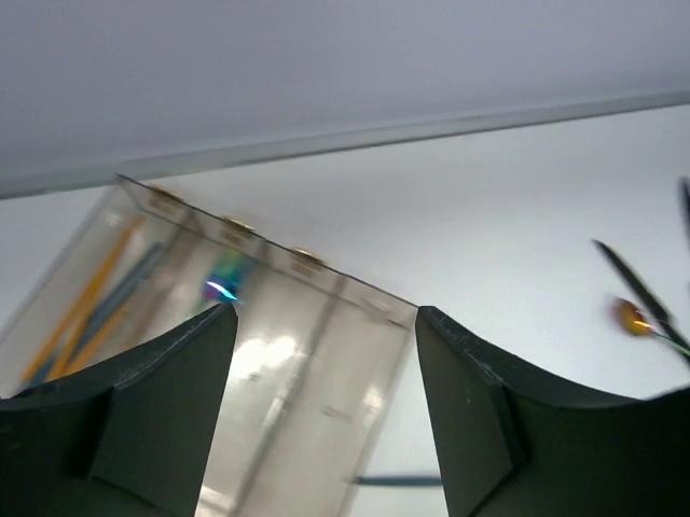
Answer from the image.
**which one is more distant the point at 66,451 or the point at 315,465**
the point at 315,465

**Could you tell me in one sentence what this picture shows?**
Two black gripper fingers hover over a white surface with a clear divided tray holding some colourful utensils, while a few more utensils, including a black knife and a shiny spoon, lie outside it.

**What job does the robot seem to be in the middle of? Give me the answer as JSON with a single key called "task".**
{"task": "sorting utensils into a divided tray"}

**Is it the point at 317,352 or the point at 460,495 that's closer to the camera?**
the point at 460,495

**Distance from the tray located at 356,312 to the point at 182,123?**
approx. 27.5 cm

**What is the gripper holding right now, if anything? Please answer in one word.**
Nothing

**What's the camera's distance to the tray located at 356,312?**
approx. 44.1 cm

